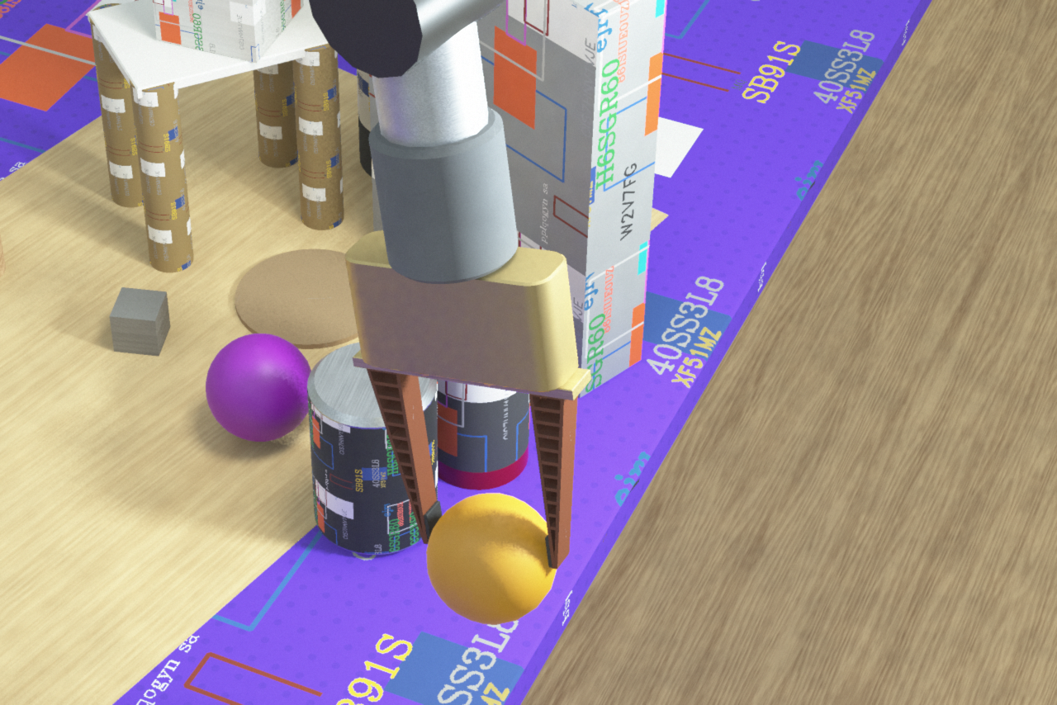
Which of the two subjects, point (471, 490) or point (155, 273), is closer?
point (471, 490)

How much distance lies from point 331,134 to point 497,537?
19.66 inches

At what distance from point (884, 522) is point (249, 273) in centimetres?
134.7

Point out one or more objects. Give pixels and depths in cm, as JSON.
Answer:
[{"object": "can", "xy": [360, 459], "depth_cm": 129.0}, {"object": "ball", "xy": [258, 387], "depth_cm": 137.2}]

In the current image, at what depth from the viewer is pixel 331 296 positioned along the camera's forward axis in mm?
1519

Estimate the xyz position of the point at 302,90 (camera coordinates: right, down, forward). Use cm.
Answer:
(-14.9, -17.3, 150.6)

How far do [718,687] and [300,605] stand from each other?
4.138ft

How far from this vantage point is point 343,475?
1.30 m

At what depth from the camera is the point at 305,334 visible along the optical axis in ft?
4.88

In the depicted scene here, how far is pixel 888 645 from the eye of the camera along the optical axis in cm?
256.1

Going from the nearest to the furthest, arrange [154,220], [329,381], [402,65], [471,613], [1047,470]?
[402,65] < [471,613] < [329,381] < [154,220] < [1047,470]

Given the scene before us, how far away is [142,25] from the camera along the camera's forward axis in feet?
4.92

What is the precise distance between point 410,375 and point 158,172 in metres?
0.45

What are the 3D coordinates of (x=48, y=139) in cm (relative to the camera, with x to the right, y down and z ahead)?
(-34.9, -15.5, 165.4)

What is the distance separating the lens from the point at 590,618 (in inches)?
101.62

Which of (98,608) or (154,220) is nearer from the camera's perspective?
(98,608)

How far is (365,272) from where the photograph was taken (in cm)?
106.3

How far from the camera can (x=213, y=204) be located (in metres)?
1.60
